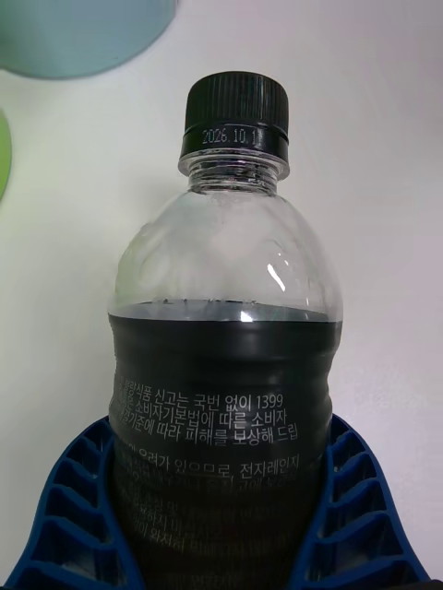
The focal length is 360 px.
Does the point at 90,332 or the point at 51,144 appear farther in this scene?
the point at 51,144

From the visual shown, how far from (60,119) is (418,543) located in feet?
0.968

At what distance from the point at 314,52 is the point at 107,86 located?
132mm

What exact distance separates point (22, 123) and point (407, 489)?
0.954ft

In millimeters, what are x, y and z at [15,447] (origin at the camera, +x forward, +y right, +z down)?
(175, -100, 73)

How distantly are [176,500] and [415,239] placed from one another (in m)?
0.179

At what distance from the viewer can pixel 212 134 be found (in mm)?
102

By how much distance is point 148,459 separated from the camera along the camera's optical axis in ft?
0.299

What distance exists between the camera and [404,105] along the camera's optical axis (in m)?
0.216

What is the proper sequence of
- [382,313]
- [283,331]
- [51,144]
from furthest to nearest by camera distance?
[51,144] > [382,313] > [283,331]

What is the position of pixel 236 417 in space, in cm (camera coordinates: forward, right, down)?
(8.7, 0.4, 2.9)

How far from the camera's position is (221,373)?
0.087 m

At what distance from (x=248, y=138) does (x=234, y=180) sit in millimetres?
12

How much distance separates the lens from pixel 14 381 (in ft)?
0.600

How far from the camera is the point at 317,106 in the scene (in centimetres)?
21.7

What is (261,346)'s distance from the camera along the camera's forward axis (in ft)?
0.286

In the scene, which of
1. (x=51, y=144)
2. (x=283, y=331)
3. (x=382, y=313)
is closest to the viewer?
(x=283, y=331)

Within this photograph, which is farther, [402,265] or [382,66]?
[382,66]

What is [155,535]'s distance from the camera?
0.090 metres

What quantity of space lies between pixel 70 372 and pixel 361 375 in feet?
0.481

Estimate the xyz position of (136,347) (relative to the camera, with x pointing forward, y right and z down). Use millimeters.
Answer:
(95, -22, 13)

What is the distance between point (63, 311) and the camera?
0.191m

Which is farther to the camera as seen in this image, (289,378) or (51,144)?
(51,144)
